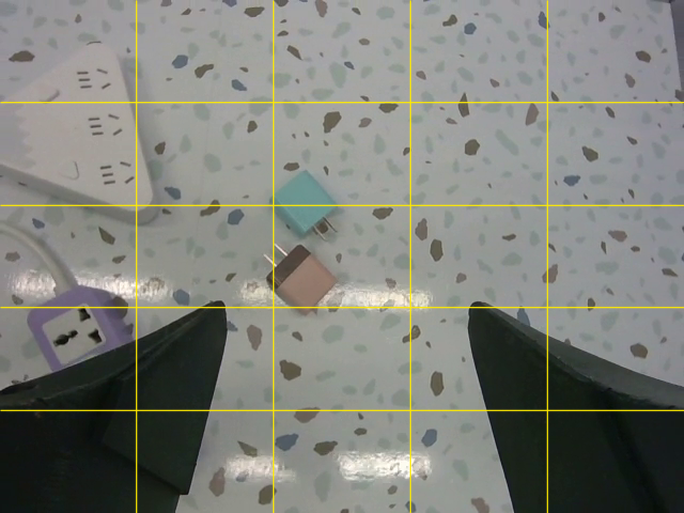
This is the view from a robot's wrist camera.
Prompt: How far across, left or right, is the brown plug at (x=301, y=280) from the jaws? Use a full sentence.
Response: With respect to the gripper tips, the lateral displacement of the brown plug at (x=301, y=280) is 3.8 centimeters to the left.

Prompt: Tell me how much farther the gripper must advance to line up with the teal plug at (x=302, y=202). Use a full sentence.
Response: Projected onto the approach axis, the distance from the fingertips to the teal plug at (x=302, y=202) comes to 18.1 centimeters.

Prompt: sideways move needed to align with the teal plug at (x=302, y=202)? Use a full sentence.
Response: Taken left-right from the claw, the teal plug at (x=302, y=202) is located 3.8 centimeters to the left.

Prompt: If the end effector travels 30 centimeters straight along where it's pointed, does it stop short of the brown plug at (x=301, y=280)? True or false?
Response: false

